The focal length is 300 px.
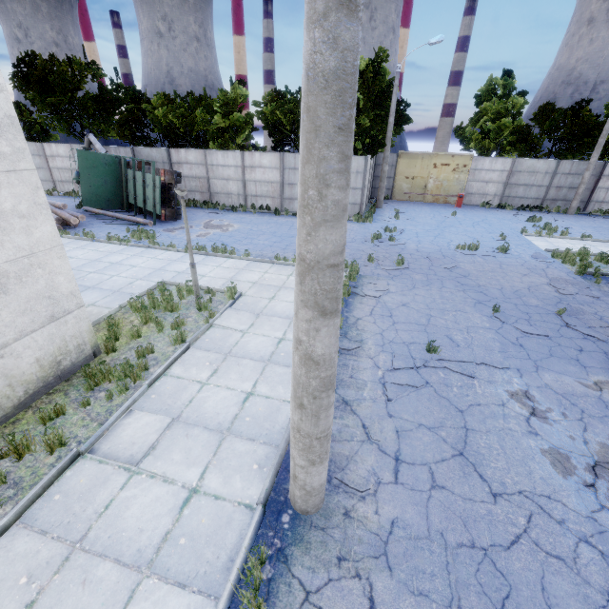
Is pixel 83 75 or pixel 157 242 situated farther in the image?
pixel 83 75

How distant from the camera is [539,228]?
62.5ft

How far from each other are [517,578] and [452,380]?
3489mm

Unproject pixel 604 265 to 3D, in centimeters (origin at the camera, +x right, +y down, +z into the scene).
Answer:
(1335, -176, 1354)

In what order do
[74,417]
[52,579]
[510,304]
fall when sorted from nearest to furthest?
[52,579], [74,417], [510,304]

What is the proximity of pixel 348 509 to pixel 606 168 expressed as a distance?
31.3 m

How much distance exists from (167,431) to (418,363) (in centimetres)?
538

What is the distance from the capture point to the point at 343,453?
5012 millimetres

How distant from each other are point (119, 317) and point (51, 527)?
18.3 feet

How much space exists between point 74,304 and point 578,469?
9.60 m

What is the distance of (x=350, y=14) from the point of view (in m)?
1.80

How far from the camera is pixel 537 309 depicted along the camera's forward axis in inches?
379

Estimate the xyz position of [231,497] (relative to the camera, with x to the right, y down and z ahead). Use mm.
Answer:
(-1040, 2754, 4352)

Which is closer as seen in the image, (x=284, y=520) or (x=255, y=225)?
(x=284, y=520)

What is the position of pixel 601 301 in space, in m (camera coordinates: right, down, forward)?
(10.06, -0.11, 10.30)

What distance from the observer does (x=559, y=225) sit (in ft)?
65.8

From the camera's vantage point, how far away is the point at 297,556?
12.3 feet

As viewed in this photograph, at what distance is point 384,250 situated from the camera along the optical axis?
1446 centimetres

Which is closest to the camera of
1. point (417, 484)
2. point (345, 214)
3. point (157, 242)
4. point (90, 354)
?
point (345, 214)

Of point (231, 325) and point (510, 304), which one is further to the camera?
point (510, 304)

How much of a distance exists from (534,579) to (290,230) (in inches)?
623

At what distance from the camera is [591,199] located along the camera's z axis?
23.7 meters

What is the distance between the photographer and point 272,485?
4.48 metres
